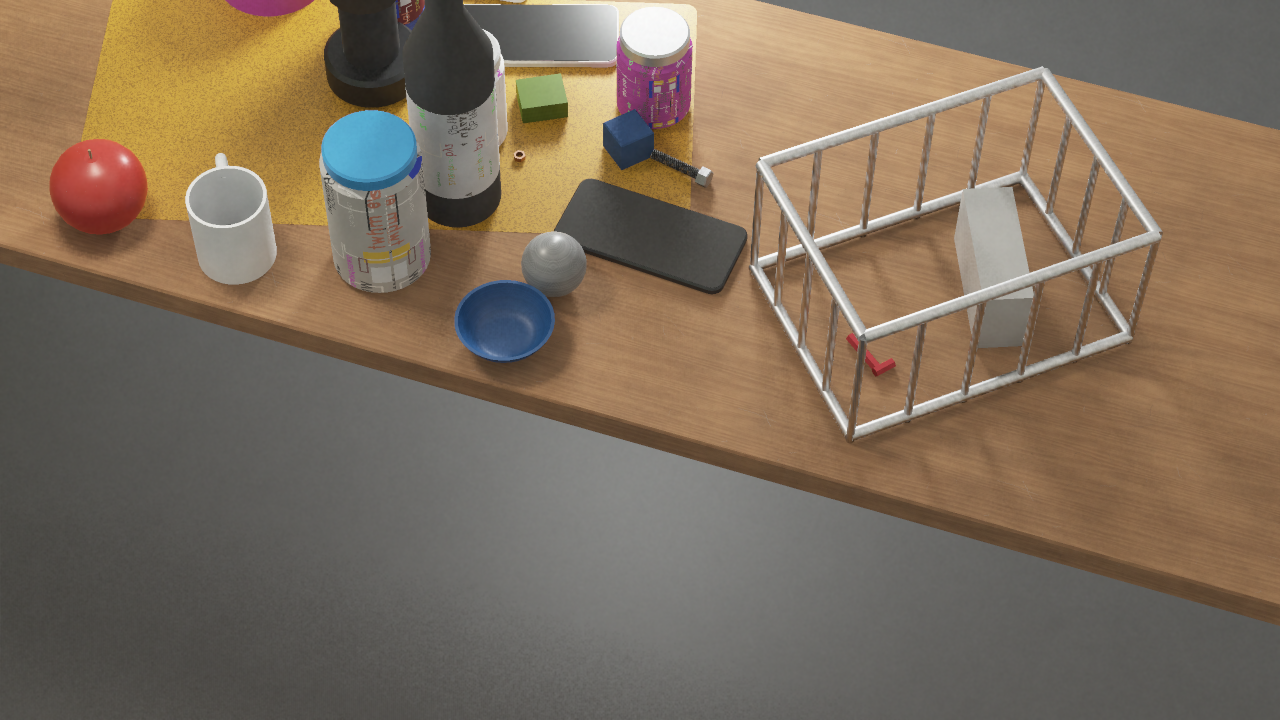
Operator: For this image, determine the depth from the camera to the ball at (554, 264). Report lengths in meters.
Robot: 2.13m.
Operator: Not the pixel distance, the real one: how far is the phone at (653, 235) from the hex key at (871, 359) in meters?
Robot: 0.23m.
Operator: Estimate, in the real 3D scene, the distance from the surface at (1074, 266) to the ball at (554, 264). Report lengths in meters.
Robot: 0.44m.
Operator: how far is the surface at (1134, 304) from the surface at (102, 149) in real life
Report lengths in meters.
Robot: 0.90m.
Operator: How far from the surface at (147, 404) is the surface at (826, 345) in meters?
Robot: 1.07m.
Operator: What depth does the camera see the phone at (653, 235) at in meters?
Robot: 2.21m.
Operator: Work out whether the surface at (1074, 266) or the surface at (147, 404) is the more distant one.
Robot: The surface at (147, 404).
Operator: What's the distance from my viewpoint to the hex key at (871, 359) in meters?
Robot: 2.13m.
